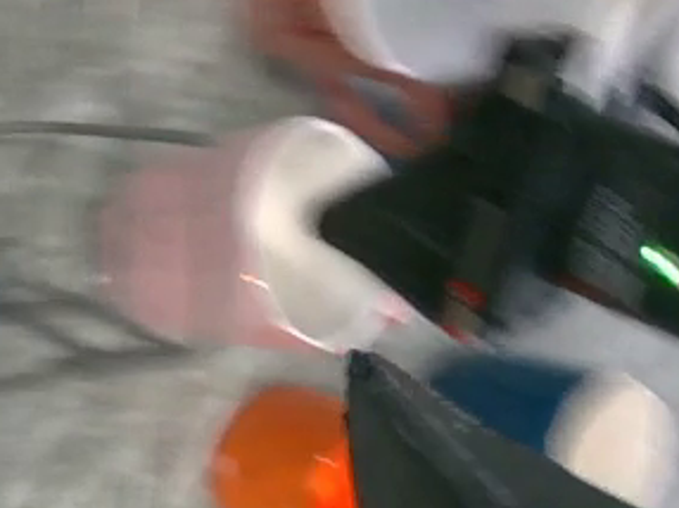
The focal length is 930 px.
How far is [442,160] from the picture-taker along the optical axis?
323 millimetres

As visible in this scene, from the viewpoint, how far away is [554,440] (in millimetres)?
468

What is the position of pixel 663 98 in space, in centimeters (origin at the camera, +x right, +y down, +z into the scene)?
(9.6, -4.7, 29.9)

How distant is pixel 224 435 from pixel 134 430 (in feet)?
0.163

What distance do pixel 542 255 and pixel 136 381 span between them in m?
0.213

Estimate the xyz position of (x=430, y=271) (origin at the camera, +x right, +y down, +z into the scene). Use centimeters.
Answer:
(3.0, 0.6, 33.0)

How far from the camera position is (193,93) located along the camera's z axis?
1.423 ft

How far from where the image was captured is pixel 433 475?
10.4 centimetres

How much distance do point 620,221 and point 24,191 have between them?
0.238m

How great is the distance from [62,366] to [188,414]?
0.075 m

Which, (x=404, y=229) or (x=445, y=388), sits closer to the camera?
(x=404, y=229)

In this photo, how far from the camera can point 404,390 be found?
0.125 metres

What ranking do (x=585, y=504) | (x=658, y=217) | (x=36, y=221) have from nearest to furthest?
(x=585, y=504) → (x=658, y=217) → (x=36, y=221)

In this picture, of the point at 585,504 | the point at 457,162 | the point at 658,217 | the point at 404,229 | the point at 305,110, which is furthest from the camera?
the point at 305,110

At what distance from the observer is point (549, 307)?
13.14 inches

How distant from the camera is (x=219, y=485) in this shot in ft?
1.511

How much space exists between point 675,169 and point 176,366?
25.2cm

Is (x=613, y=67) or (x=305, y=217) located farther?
(x=305, y=217)

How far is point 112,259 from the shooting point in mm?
396

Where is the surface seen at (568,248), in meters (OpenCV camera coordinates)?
(0.069, -0.002, 0.300)

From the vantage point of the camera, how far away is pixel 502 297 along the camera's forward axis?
12.01 inches

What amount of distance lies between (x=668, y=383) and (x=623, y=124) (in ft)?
1.553
